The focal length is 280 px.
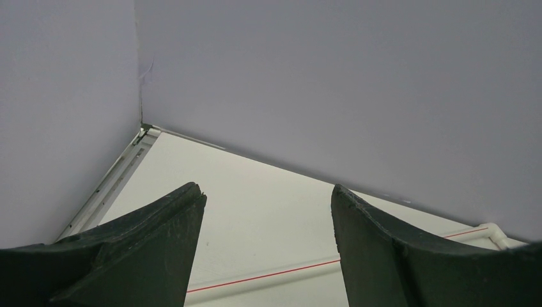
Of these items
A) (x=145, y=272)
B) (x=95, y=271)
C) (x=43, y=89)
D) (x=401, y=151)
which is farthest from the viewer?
(x=401, y=151)

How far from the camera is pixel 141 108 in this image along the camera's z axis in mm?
649

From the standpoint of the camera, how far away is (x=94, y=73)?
43.9cm

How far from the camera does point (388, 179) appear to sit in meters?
0.683

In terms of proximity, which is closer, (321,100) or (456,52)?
(456,52)

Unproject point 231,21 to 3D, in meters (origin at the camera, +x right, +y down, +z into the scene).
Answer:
(-0.076, -0.236, 0.480)

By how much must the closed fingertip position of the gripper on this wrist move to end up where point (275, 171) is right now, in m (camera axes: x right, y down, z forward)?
(0.007, 0.020, 0.530)

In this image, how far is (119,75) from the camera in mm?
518

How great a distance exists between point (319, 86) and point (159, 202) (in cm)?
47.6

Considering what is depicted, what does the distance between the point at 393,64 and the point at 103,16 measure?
479 mm

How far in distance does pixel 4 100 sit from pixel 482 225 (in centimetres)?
97.8

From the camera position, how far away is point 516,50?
0.443 meters

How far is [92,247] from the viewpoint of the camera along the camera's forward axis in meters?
0.065

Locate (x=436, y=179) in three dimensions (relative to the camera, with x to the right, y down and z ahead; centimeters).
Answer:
(38.6, 5.4, 65.9)

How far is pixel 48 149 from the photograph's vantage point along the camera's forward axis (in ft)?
1.291

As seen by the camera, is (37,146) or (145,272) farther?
(37,146)

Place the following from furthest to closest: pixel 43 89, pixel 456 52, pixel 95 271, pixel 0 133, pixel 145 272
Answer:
pixel 456 52 > pixel 43 89 > pixel 0 133 > pixel 145 272 > pixel 95 271

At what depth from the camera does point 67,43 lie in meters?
0.365

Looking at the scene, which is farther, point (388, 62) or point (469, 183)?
point (469, 183)

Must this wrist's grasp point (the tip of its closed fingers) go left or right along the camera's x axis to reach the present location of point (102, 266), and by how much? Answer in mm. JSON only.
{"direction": "left", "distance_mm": 36}

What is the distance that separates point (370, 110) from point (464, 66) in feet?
0.562

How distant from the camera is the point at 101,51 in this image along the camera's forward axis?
43.9cm

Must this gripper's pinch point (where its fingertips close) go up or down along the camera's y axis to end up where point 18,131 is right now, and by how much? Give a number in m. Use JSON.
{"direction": "up", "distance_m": 0.047}

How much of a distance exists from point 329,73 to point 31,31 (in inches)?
16.94

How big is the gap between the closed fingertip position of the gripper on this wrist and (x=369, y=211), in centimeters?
6.3

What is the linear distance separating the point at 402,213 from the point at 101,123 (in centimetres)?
70.7

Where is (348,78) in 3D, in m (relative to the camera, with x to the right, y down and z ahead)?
(0.139, -0.147, 0.521)
